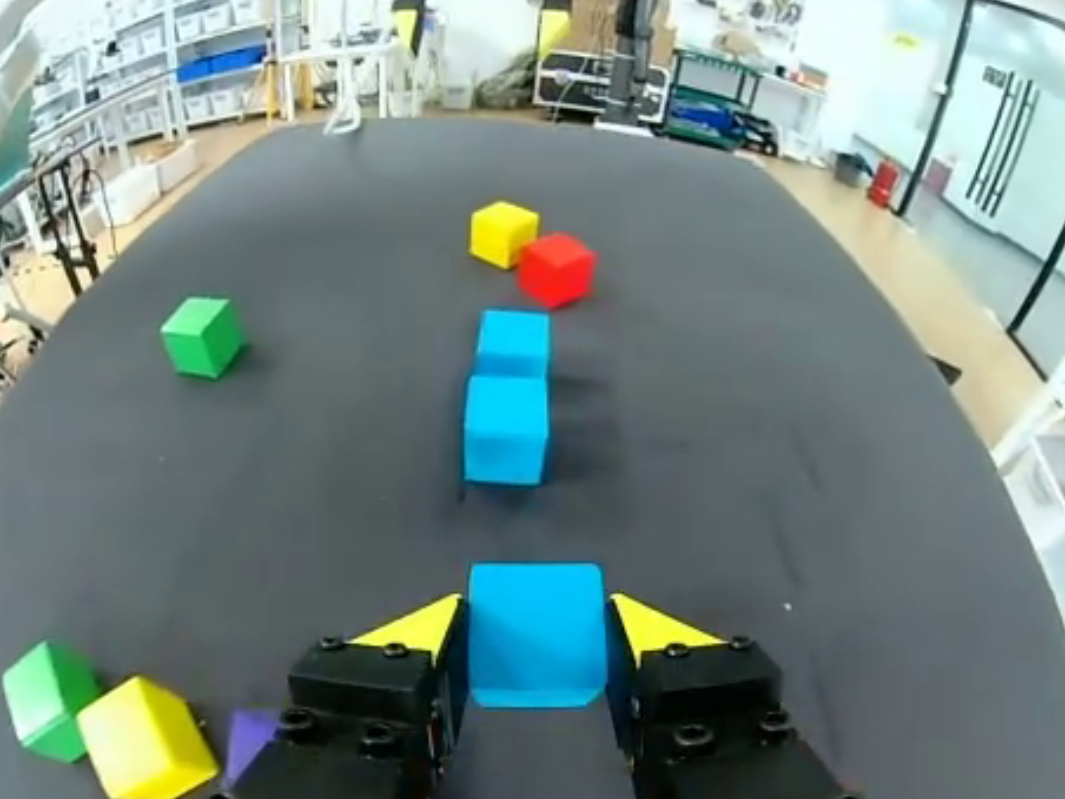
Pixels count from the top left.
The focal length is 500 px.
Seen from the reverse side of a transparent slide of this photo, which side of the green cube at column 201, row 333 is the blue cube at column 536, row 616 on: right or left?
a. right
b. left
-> b
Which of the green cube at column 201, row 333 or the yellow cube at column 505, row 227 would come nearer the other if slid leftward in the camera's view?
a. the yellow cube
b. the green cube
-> a
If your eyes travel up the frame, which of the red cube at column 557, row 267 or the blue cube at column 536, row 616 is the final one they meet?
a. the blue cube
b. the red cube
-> b
